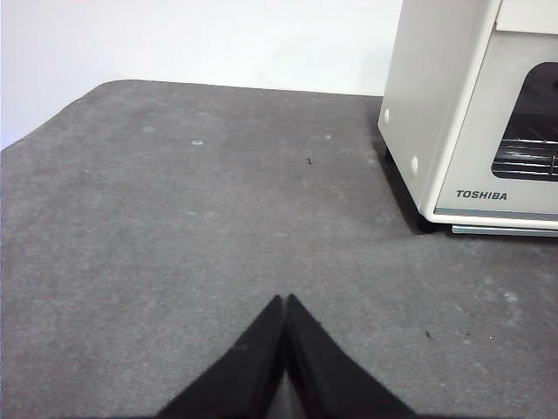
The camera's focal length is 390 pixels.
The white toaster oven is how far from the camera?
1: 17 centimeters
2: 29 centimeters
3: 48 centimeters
2
